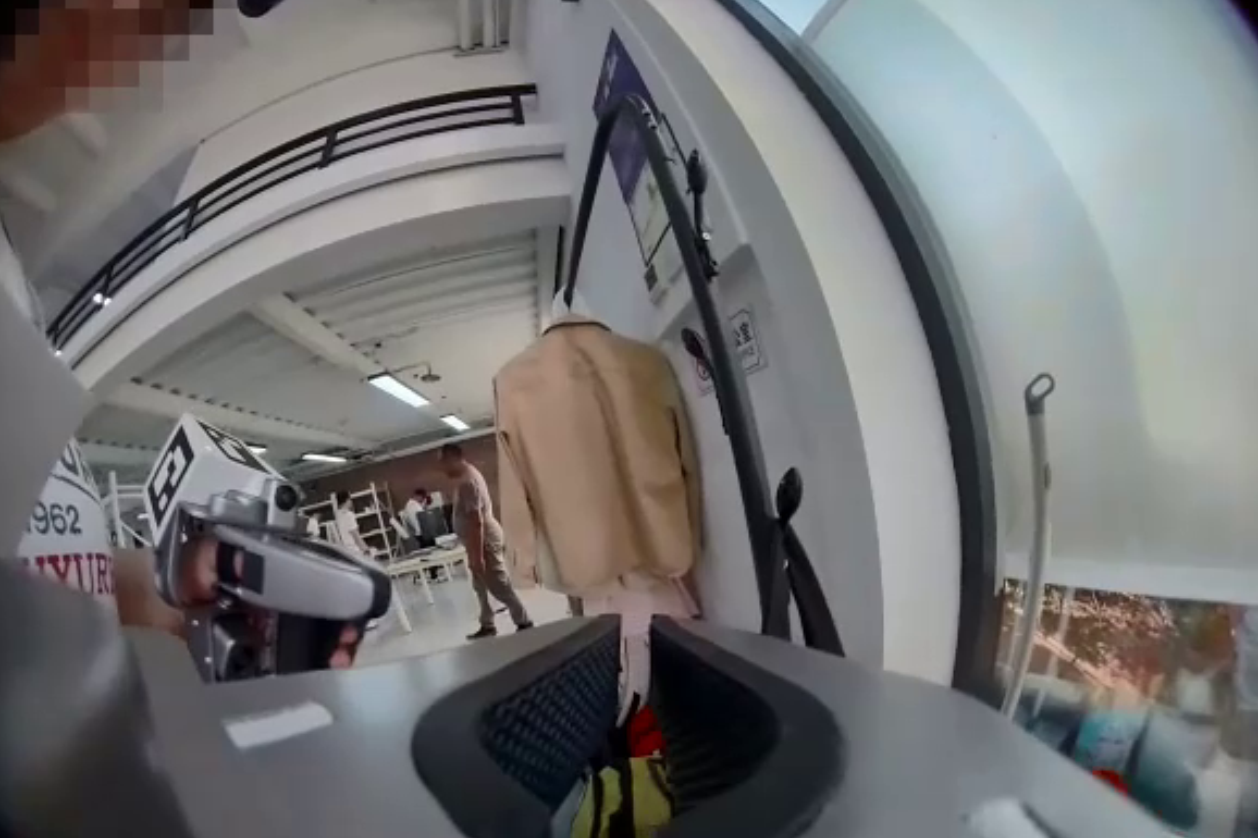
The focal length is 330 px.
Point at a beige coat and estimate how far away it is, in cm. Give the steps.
Position in the image: (599, 462)
Opposite edges: (589, 321), (605, 586)
Span in pixels = sqrt((605 - 589)^2 + (586 - 321)^2) = 265 px
Actual span: about 74.2 cm
Distance from the camera = focal length * actual span / span in pixels = 330 * 74.2 / 265 = 92.4 cm
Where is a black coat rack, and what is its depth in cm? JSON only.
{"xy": [786, 575], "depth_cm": 25.2}
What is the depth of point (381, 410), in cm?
427.4
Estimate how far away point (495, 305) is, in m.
2.742
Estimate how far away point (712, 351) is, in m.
0.283
